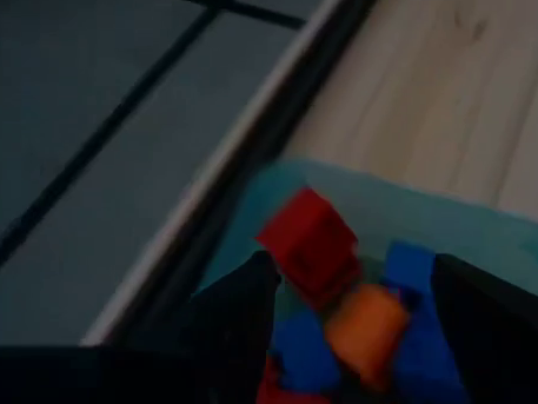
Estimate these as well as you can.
> the red block at pixel (309, 239) broader than 3 inches
1: Yes
2: No
2: No
> Checking: how far is the red block at pixel (309, 239) from the orange block at pixel (364, 328)?
1: 1.7 inches
2: 1.0 inches
1: 1.7 inches
